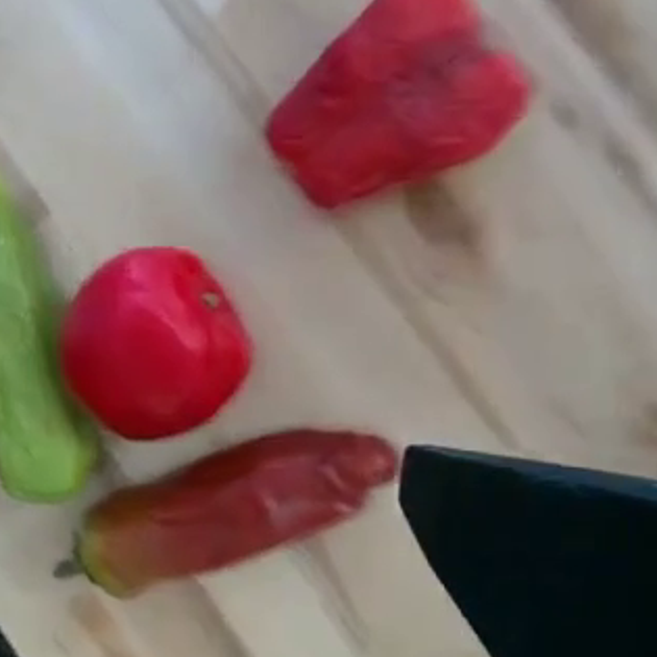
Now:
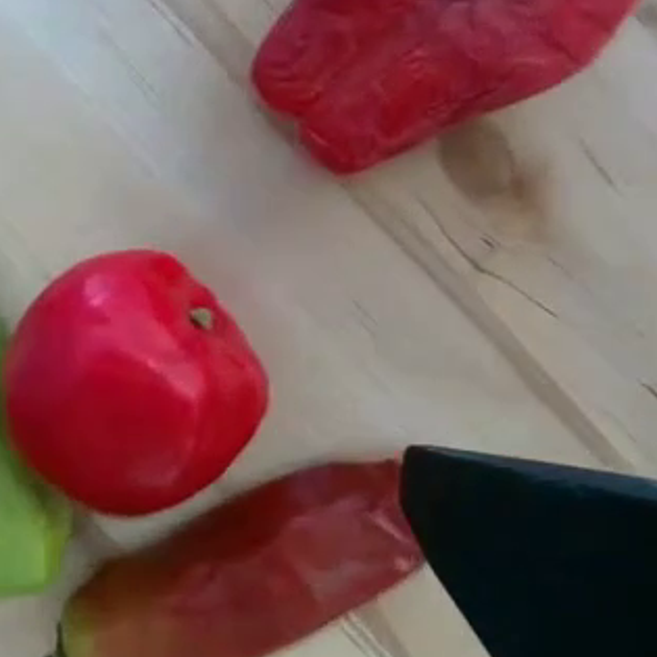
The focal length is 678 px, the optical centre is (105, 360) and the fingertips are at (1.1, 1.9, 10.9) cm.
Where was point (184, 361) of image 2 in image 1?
[193, 327]
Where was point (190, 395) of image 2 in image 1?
[194, 349]
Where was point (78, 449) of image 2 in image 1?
[110, 380]
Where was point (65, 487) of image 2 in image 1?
[96, 412]
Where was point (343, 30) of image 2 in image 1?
[328, 106]
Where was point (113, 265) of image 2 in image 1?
[150, 255]
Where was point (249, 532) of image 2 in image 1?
[230, 470]
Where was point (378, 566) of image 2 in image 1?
[323, 507]
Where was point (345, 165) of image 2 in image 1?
[325, 201]
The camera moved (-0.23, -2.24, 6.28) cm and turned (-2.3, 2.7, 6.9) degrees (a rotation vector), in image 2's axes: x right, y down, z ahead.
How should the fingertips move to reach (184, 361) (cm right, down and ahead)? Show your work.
Same point in image 1: (193, 327)
Lens distortion: small
Corrected for the turn = (193, 327) rotated by (2.3, -2.7, -6.9) degrees = (155, 292)
Disparity in y = 292 - 361 = -69 px
Pixels from centre = 292 - 360 = -68 px
Depth = (focal length × move down - pixels from centre × move ahead) / disparity = (678 × (-2.24) - (-68) × 6.28) / (-69) = (-1518.72 - (-427.04)) / (-69) = -1091.68 / (-69) = 15.8 cm
Right of the camera = (x - centre x) × depth / focal length = (184 - 105) × 15.8 / 678 = 1.8 cm
Down from the camera = (y - centre y) × depth / focal length = (361 - 360) × 15.8 / 678 = 0.0 cm
Offset = (right, down, depth) - fingertips = (1.8, 0.0, 15.8) - (1.1, 1.9, 10.9) = (0.7, -1.9, 4.9) cm
Between the fingers? no
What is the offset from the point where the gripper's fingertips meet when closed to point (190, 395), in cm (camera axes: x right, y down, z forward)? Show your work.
Same point in image 1: (194, 349)
Lens distortion: small
Corrected for the turn = (194, 349) rotated by (2.3, -2.7, -6.9) degrees = (158, 313)
Disparity in y = 313 - 395 = -82 px
Pixels from centre = 313 - 360 = -47 px
Depth = (focal length × move down - pixels from centre × move ahead) / disparity = (678 × (-2.24) - (-47) × 6.28) / (-82) = (-1518.72 - (-295.16)) / (-82) = -1223.56 / (-82) = 14.9 cm
Right of the camera = (x - centre x) × depth / focal length = (190 - 105) × 14.9 / 678 = 1.9 cm
Down from the camera = (y - centre y) × depth / focal length = (395 - 360) × 14.9 / 678 = 0.8 cm
Offset = (right, down, depth) - fingertips = (1.9, 0.8, 14.9) - (1.1, 1.9, 10.9) = (0.8, -1.1, 4.0) cm
Between the fingers? no
